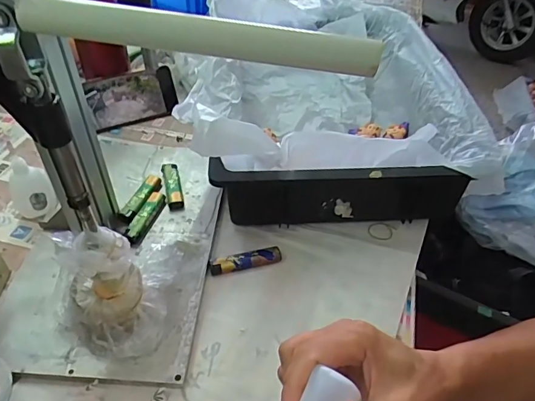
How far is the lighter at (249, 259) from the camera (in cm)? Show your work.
Endpoints: (208, 268), (281, 253)
Physical size ~ 8.3 cm
Size in pixels = sqrt((281 - 208)**2 + (268 - 253)**2) = 75 px
Focal length ~ 440 px
Distance = focal length * physical size / size in pixels = 440 * 8.3 / 75 = 48.7 cm
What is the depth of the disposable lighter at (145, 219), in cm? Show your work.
Endpoints: (163, 194), (129, 241)
Physical size ~ 7.0 cm
Size in pixels = sqrt((163 - 129)**2 + (241 - 194)**2) = 58 px
Distance = focal length * physical size / size in pixels = 440 * 7.0 / 58 = 53.1 cm
